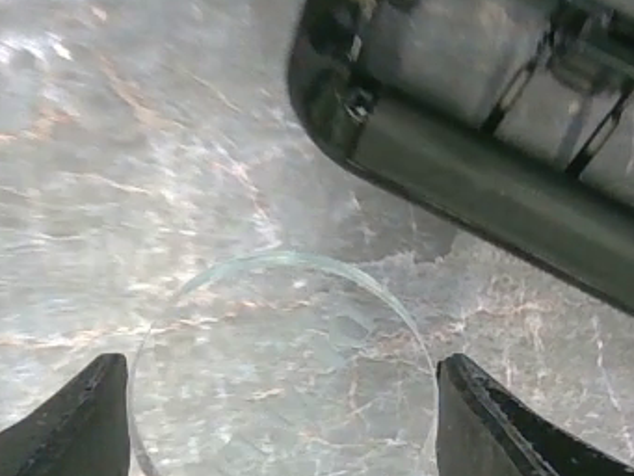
[request] Estimate the real-world distance between the surface at <488, 119> and the surface at <315, 244>.
[reply] about 6 cm
[request] What's the depth to the surface at <480, 220>?
[reply] about 21 cm
[request] So how far away from us is the surface at <315, 244> in this picture?
[reply] about 24 cm
[request] Not the pixel distance, the real one: how far is the surface at <480, 220> from the surface at <354, 456>?
[reply] about 8 cm
[request] What is the distance between the camera and the surface at <127, 15>?
[reply] about 24 cm
[request] So how far away from us is the surface at <488, 119> in this picture?
[reply] about 21 cm
